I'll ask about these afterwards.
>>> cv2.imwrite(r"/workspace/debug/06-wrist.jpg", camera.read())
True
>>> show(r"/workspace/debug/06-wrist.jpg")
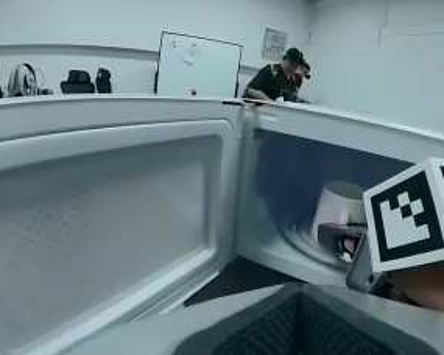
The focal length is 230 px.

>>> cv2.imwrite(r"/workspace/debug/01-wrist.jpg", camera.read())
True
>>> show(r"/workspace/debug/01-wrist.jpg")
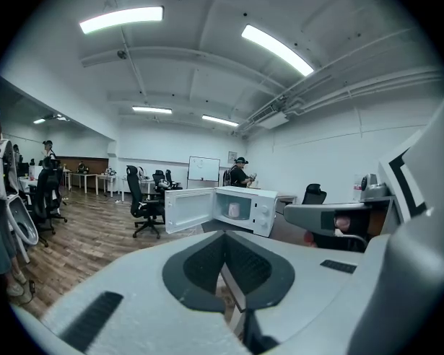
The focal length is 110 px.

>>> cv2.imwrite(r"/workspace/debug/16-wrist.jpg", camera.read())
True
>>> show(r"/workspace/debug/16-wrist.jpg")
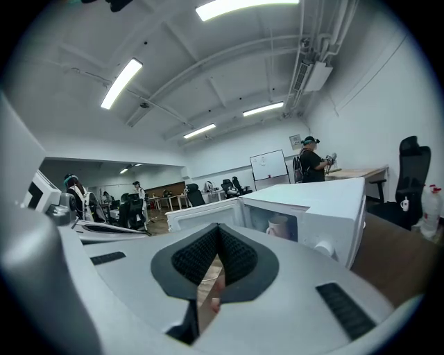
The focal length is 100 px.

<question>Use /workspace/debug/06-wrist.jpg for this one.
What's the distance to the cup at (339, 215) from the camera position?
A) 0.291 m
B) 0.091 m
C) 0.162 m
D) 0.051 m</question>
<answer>A</answer>
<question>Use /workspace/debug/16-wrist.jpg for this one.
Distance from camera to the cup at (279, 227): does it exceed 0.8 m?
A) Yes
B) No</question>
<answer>B</answer>
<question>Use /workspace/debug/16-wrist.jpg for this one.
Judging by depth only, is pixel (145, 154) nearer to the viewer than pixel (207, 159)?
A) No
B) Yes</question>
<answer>B</answer>
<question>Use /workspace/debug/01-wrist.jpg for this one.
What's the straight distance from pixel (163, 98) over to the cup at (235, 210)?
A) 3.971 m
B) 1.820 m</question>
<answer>A</answer>
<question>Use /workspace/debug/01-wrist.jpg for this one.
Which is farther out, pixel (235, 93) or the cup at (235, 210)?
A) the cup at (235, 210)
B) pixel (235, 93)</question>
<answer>B</answer>
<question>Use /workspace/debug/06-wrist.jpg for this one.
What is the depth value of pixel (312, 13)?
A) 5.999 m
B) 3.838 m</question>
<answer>B</answer>
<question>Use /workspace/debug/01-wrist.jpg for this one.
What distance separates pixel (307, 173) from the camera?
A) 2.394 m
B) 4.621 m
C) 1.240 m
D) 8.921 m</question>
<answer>A</answer>
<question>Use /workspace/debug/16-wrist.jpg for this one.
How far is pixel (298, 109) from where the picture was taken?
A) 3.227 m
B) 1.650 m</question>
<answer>A</answer>
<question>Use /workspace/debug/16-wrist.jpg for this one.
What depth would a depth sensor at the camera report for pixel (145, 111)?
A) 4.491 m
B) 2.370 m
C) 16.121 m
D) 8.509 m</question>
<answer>B</answer>
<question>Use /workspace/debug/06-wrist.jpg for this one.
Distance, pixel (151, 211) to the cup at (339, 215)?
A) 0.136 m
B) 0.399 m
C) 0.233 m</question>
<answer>C</answer>
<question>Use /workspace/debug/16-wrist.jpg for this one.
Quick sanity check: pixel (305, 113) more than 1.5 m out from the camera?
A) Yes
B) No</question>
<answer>A</answer>
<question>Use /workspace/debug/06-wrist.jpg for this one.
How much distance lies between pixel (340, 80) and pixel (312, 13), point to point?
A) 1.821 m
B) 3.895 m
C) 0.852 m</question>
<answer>A</answer>
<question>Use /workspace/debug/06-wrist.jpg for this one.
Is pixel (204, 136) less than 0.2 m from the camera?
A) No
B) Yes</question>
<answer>A</answer>
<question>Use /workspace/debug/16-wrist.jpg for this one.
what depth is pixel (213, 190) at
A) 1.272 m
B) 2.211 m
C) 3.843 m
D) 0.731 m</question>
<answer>C</answer>
